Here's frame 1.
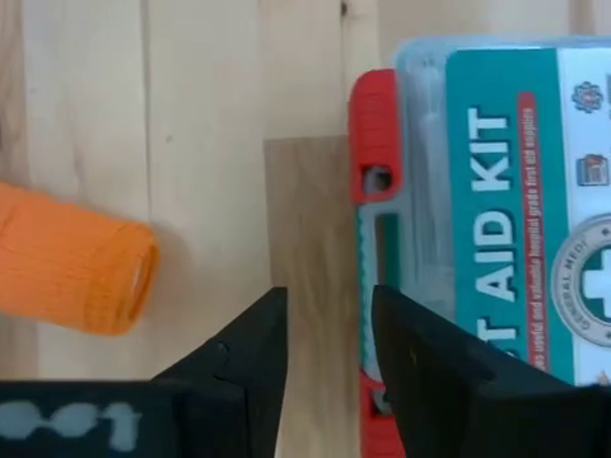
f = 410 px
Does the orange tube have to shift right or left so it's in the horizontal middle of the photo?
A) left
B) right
B
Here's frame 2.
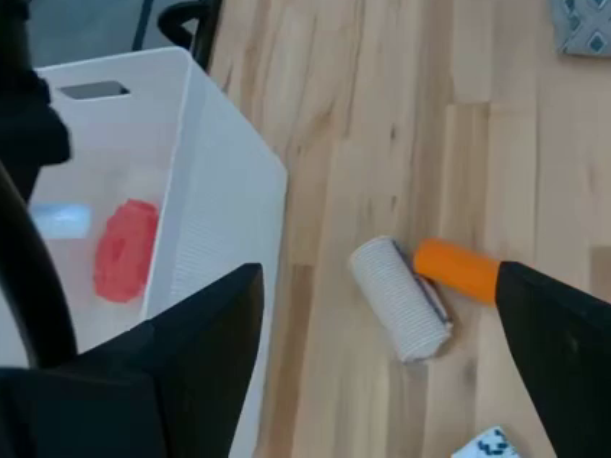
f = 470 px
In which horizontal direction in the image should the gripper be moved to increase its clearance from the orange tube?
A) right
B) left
B
